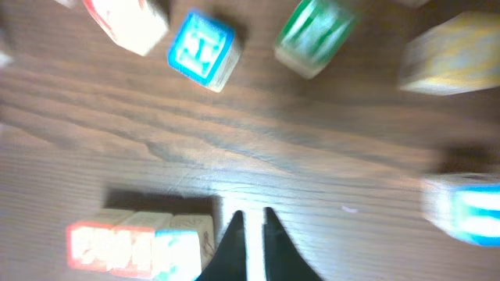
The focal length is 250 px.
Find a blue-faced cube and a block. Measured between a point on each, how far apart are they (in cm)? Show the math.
Blue-faced cube: at (461, 203), depth ≈ 13.4 cm
Block: at (313, 35), depth ≈ 14.0 cm
Difference in the image plane ≈ 12.0 cm
Depth difference = 14.0 - 13.4 = 0.6 cm
Total distance = √(difference in the image plane² + depth difference²) = √(12.0² + 0.6²) = 12.0 cm
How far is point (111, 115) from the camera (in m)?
0.195
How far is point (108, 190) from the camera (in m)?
0.200
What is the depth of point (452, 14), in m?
0.156
